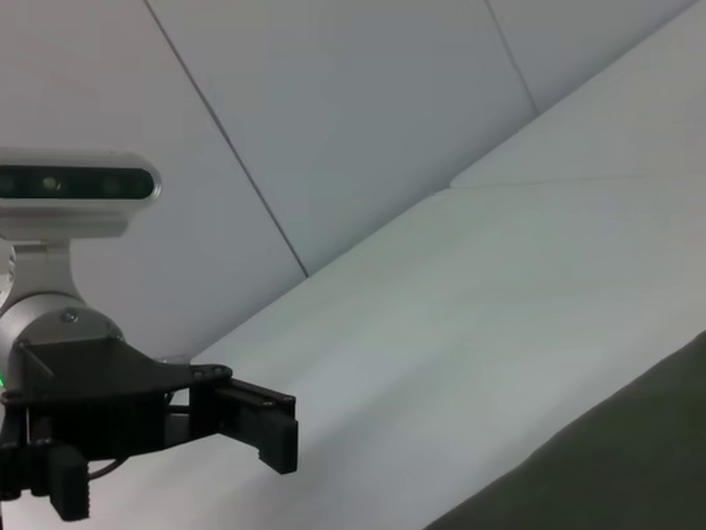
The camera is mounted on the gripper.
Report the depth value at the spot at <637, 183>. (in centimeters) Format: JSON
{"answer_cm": 66.5}
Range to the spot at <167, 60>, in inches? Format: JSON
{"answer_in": 34.1}
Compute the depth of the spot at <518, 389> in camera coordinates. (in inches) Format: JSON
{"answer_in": 18.5}
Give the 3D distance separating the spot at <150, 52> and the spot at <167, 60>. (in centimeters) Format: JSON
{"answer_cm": 1.9}
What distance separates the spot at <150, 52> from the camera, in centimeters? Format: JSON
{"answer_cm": 86.0}
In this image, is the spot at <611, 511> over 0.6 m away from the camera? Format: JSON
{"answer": false}
